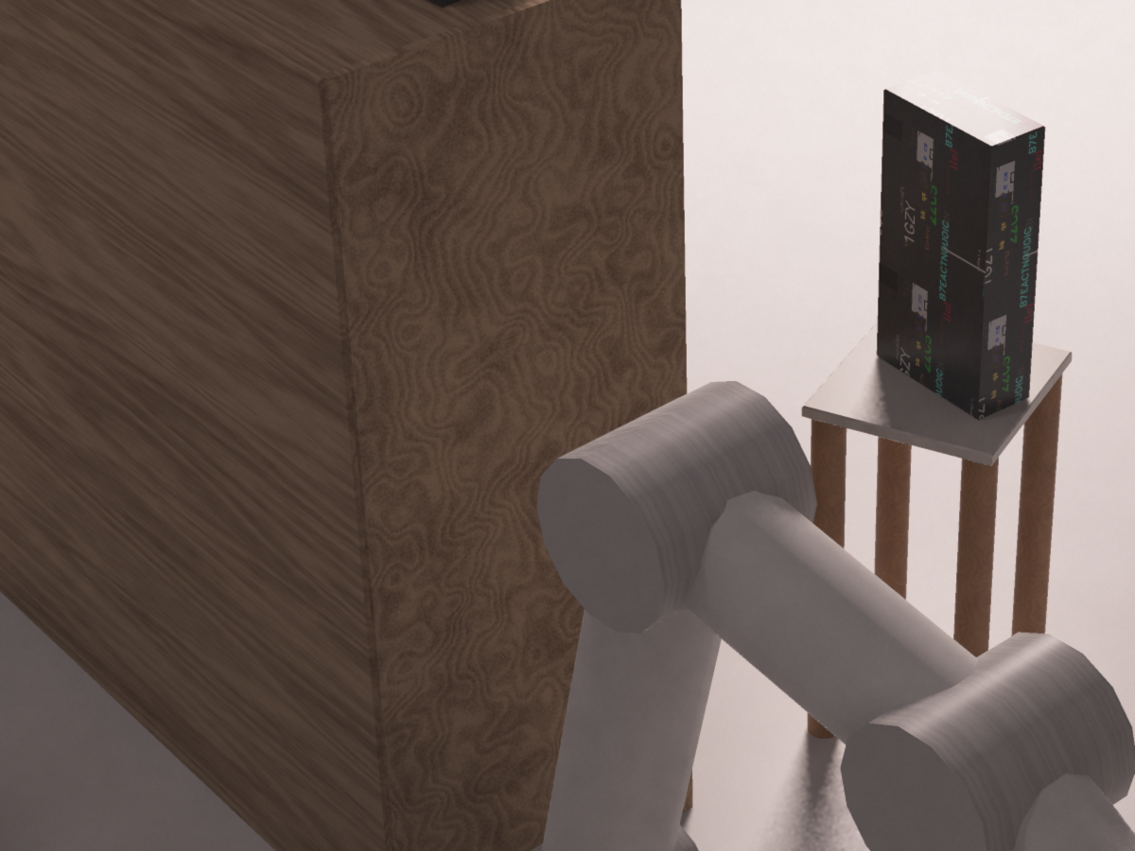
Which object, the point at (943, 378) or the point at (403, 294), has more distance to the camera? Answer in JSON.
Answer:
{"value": "point at (943, 378)"}
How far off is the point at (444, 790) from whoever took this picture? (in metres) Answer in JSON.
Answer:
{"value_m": 1.64}
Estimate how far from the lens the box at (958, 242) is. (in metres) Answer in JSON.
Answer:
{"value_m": 1.65}
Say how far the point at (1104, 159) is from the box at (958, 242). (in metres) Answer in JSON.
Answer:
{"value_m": 0.85}
